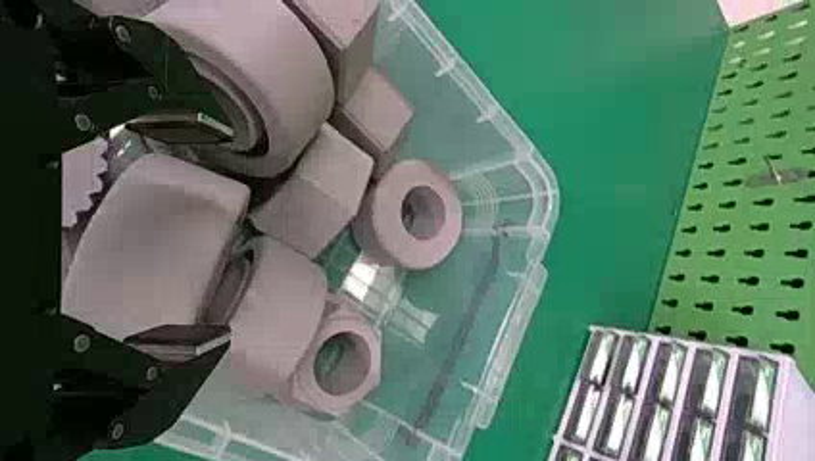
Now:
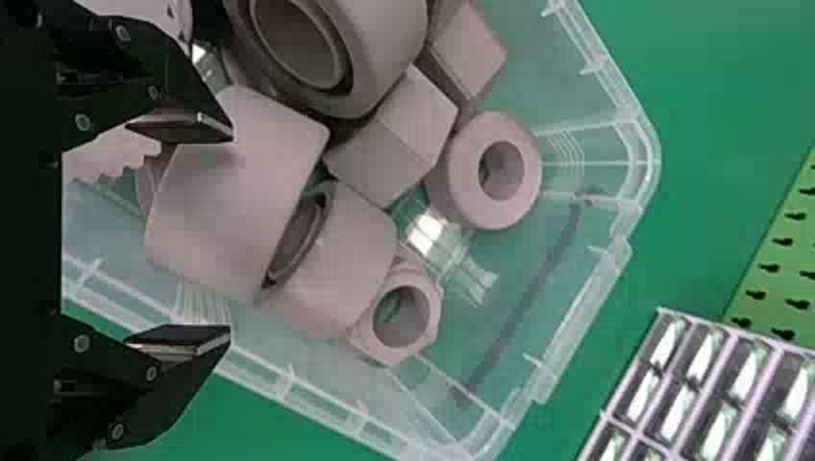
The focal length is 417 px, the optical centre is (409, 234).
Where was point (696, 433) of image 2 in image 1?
[638, 439]
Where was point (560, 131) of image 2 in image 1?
[471, 174]
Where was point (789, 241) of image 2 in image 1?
[687, 252]
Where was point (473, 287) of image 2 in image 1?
[411, 326]
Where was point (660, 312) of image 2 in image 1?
[592, 330]
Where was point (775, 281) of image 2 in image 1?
[683, 289]
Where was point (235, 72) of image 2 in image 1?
[155, 142]
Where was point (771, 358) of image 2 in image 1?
[687, 357]
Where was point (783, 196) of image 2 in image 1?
[677, 214]
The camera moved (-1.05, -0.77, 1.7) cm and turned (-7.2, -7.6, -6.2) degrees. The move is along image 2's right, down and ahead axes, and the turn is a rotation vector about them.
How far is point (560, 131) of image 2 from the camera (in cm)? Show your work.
Same point in image 1: (471, 174)
Lens distortion: small
Without the rotation = (471, 174) rotated by (7.2, 7.6, 6.2) degrees = (541, 127)
Disparity in x = 541 - 560 = -19 px
Pixels from centre = 541 - 409 = 132 px
Depth = (focal length * move right - pixels from centre * move ahead) / disparity = (417 * (-1.05) - 132 * 1.7) / (-19) = (-437.85 - 224.4) / (-19) = -662.25 / (-19) = 34.9 cm
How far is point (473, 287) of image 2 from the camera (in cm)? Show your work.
Same point in image 1: (411, 326)
Lens distortion: small
Without the rotation = (411, 326) rotated by (7.2, 7.6, 6.2) degrees = (459, 275)
Disparity in x = 459 - 473 = -14 px
Pixels from centre = 459 - 409 = 50 px
Depth = (focal length * move right - pixels from centre * move ahead) / disparity = (417 * (-1.05) - 50 * 1.7) / (-14) = (-437.85 - 85) / (-14) = -522.85 / (-14) = 37.3 cm
